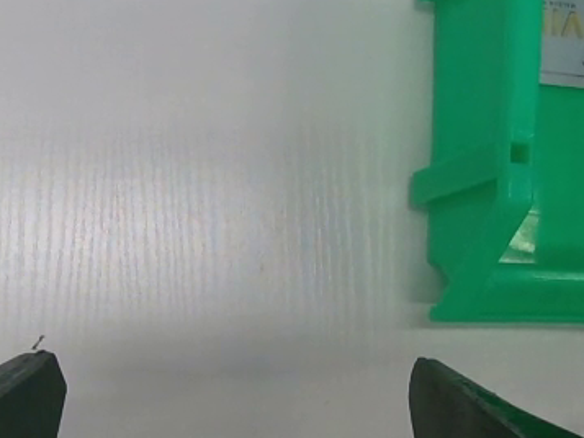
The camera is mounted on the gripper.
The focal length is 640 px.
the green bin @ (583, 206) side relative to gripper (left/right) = right
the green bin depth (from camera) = 0.293 m
